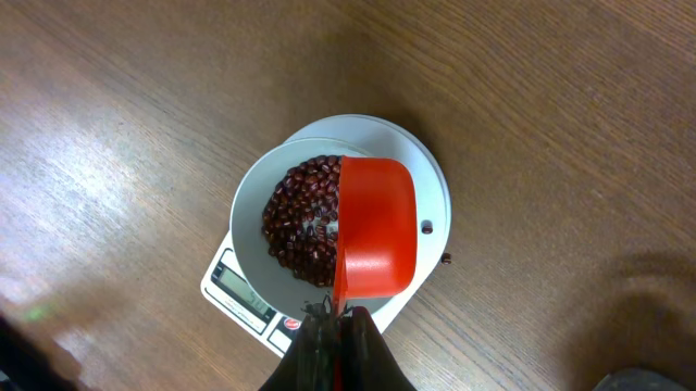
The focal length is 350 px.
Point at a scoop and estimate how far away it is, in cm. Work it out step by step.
Location: (377, 227)
Edges: (373, 297), (381, 159)
Apparent span = √((381 − 373)² + (297 − 159)²) = 138 px
Physical span ≈ 5.1 cm
Distance from the camera = focal length × physical span / apparent span = 350 × 5.1 / 138 = 12.9 cm
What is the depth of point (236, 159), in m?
0.316
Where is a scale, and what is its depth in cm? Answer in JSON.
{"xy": [368, 131], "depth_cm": 25.0}
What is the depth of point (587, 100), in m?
0.253
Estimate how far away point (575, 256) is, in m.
0.266
